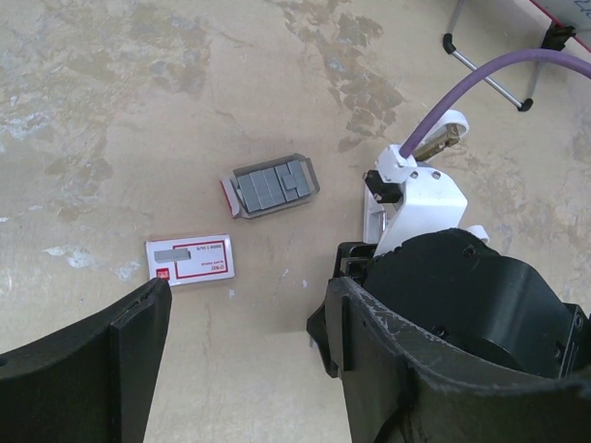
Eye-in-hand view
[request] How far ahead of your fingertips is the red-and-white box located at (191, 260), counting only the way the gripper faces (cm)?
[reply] 11.8 cm
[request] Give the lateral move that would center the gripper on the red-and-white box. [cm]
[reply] left: 6.0 cm
